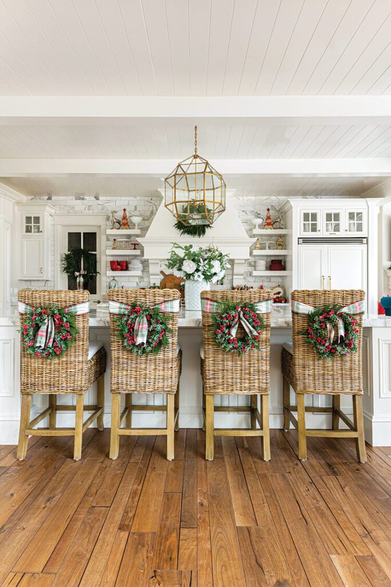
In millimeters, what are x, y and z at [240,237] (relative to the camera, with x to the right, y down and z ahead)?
(637, -786, 5195)

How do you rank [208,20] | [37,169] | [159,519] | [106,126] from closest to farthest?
[159,519]
[208,20]
[106,126]
[37,169]

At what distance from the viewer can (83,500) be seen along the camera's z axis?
1898 mm

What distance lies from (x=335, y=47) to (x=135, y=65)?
133cm

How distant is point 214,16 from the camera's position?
211 centimetres

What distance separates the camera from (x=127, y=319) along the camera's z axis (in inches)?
89.4

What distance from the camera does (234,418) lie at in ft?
9.25

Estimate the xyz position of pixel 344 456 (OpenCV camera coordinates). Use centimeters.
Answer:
(99, 108, 244)

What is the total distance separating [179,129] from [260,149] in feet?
3.33

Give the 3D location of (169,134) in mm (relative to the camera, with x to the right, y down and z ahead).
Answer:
(-260, -1571, 3646)

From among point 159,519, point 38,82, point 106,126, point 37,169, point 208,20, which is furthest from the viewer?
point 37,169

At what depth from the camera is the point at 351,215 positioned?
5207 mm

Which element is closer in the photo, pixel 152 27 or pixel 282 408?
pixel 152 27

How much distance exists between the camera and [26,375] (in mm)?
2371

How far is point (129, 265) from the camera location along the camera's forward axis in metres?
5.61

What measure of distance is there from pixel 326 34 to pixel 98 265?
14.6 ft

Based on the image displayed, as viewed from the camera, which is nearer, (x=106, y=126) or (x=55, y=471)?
(x=55, y=471)

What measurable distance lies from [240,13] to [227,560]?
2.71 m

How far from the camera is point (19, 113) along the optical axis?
2955mm

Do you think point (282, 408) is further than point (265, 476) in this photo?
Yes

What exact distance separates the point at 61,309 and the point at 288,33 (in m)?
2.19

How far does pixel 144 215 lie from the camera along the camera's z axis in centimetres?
575

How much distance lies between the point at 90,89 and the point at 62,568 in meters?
3.02
